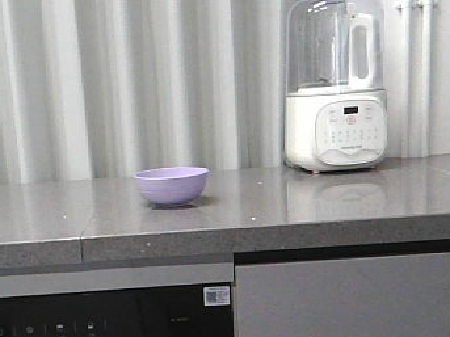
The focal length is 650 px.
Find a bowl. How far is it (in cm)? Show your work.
Location: (175, 184)
Edge pixels: (138, 186), (204, 186)
Size in pixels = 204 - 138 = 66 px
Actual size: about 11.2 cm
Distance from the camera = focal length * actual size / size in pixels = 650 * 11.2 / 66 = 110.3 cm
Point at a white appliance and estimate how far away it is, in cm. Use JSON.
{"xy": [335, 108], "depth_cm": 131.8}
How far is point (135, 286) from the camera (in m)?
0.98
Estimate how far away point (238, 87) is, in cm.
151.6
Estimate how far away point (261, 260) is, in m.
0.97
